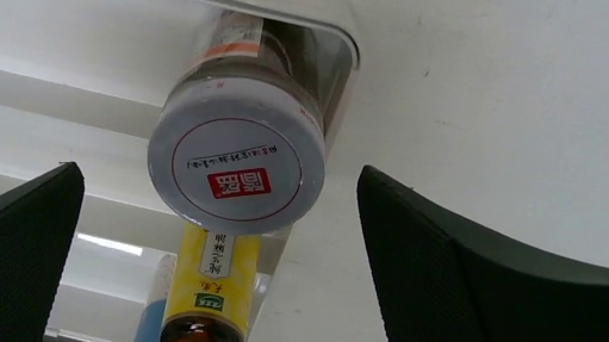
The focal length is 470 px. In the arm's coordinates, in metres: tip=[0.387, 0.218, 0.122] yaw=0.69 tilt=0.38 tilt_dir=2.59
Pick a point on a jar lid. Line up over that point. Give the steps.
Jar lid: pixel (236, 150)
Where the gripper would land: (222, 160)
Error right in the picture ≈ 0.005 m
Error up in the picture ≈ 0.004 m
Picture right, in the arm's axes = (cos(yaw), sin(yaw)) = (cos(0.69), sin(0.69)) = (0.771, 0.637)
Picture up, in the arm's axes = (-sin(yaw), cos(yaw)) = (-0.637, 0.771)
Move = error right × picture right + error up × picture up = 0.005 × (0.771, 0.637) + 0.004 × (-0.637, 0.771) = (0.001, 0.006) m
Goal = tip + move = (0.387, 0.218) + (0.001, 0.006) = (0.388, 0.224) m
Length of the move = √(0.001² + 0.006²) = 0.006 m
Lined up to begin with (within 0.02 m)? 0.006 < 0.02, so yes
